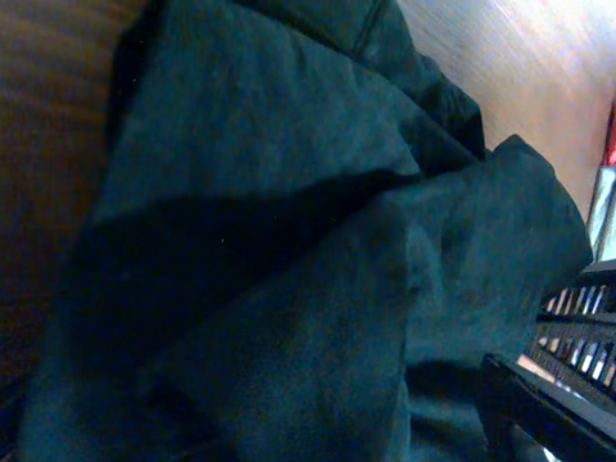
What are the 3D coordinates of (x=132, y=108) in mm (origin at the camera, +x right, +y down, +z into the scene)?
(-40, -28, 93)

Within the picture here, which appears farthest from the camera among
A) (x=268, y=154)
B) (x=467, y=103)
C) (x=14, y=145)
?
(x=467, y=103)

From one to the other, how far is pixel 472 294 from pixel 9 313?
0.180 metres

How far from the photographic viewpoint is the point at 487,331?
208mm

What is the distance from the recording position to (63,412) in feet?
0.280

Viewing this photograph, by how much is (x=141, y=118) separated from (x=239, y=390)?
72 millimetres

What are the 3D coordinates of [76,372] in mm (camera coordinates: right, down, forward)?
(-52, 32, 90)

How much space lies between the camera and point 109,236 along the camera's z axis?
0.095 metres

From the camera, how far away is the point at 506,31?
261mm

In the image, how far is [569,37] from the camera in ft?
1.214

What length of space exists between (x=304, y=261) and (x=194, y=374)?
0.046 metres

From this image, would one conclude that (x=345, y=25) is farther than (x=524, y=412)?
Yes

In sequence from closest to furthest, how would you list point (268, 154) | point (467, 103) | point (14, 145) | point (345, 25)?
point (14, 145), point (268, 154), point (345, 25), point (467, 103)

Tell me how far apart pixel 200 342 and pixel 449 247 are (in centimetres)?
11.9

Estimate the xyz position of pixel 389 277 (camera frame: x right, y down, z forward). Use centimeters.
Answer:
(2.7, 1.6, 14.1)

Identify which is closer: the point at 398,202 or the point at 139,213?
the point at 139,213

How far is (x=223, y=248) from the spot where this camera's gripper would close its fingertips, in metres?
0.040

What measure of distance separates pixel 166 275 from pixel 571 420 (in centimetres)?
8.8

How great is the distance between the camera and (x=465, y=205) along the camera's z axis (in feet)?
0.613

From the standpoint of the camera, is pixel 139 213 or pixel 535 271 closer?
pixel 139 213

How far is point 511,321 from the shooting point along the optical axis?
0.218 m

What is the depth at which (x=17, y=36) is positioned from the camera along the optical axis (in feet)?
0.249

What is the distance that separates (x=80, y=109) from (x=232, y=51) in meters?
0.042

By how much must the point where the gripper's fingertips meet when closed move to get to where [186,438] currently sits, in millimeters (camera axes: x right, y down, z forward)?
(-23, 18, 8)

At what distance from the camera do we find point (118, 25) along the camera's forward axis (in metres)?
0.090

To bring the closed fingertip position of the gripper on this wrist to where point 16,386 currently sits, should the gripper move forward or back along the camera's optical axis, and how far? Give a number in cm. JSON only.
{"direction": "back", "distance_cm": 2.2}

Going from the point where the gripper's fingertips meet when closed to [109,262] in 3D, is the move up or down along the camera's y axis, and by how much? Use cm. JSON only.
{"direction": "up", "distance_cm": 2.7}
